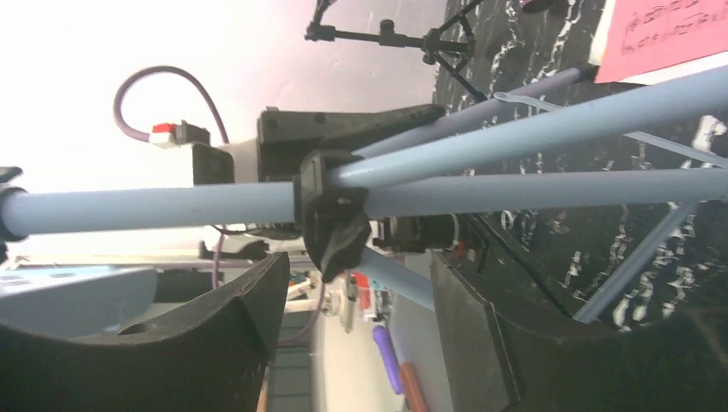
Of the spot at pixel (673,128) and the spot at pixel (402,140), the more distant from the viewpoint is the spot at pixel (673,128).
The spot at pixel (280,59) sits 773 millimetres from the camera.
Comparing the spot at pixel (608,247) with the spot at pixel (360,352), the object at greater depth is the spot at pixel (360,352).
The depth of the spot at pixel (215,216) is 161 millimetres.
